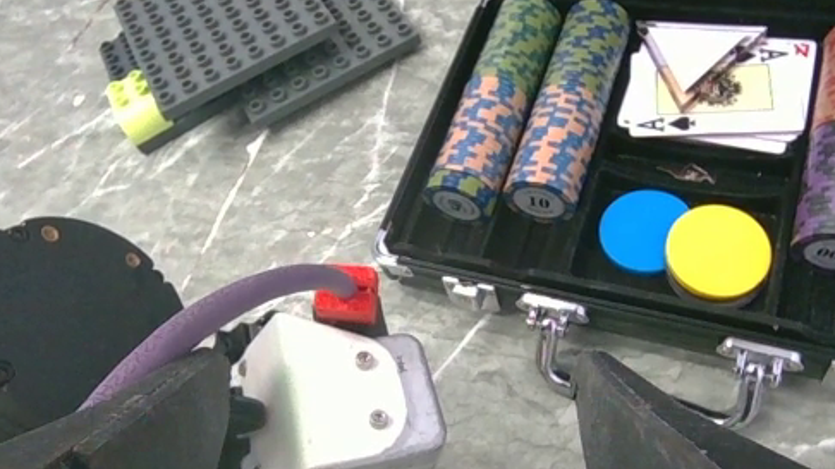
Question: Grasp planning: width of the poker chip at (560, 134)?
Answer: 3.6 cm

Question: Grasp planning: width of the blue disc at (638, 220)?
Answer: 3.4 cm

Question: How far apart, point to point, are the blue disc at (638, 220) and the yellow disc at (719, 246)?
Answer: 4.5 cm

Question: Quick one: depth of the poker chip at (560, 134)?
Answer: 39.4 cm

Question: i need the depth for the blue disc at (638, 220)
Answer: 39.7 cm

